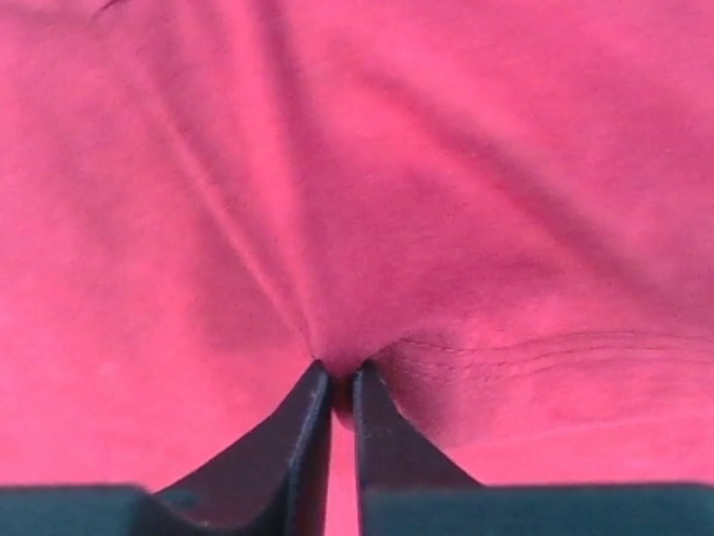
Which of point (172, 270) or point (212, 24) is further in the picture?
point (172, 270)

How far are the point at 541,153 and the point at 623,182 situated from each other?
0.069ft

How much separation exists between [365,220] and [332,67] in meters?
0.035

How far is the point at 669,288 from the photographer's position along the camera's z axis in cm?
16.1

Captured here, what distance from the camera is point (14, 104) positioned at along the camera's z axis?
148mm

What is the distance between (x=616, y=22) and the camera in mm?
139

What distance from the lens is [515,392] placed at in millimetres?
170

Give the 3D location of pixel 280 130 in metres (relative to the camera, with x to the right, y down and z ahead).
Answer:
(-0.017, -0.031, 0.148)

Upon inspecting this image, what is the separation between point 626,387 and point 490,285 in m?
0.047

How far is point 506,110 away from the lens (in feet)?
0.476

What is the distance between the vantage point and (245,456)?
0.296 feet

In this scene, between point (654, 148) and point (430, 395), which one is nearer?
point (654, 148)

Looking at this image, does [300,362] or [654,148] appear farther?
[300,362]

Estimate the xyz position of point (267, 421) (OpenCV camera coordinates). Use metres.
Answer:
(-0.015, 0.025, 0.105)

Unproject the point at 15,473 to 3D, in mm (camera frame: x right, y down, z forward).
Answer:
(-99, 60, 188)

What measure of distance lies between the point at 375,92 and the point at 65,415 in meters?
0.121

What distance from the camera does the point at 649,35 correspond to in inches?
5.51

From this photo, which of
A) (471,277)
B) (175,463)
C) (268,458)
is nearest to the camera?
(268,458)

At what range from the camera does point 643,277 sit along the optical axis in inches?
6.29

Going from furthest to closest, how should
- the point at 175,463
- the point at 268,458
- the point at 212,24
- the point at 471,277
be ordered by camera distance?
1. the point at 175,463
2. the point at 471,277
3. the point at 212,24
4. the point at 268,458

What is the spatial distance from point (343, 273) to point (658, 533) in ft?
0.425

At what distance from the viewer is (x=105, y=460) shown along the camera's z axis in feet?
0.610

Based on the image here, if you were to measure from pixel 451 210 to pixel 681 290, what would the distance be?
6.2 cm
